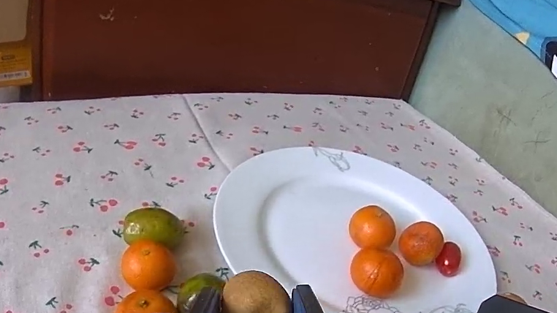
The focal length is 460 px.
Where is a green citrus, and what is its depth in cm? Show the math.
Pixel: (152, 228)
Edges: (123, 223), (185, 231)
Apparent size = sqrt((185 - 123)^2 + (231 - 223)^2) = 63 px
Actual size ≈ 3.7 cm
Depth = focal length * actual size / apparent size = 460 * 3.7 / 63 = 27.0 cm
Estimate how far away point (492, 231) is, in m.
0.37
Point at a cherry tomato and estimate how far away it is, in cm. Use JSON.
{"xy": [448, 258], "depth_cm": 29.4}
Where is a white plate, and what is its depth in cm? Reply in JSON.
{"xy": [296, 217], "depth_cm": 32.0}
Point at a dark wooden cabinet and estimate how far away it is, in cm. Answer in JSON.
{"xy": [223, 27], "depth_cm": 43.9}
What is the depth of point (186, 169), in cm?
34.7
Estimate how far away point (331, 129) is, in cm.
44.5
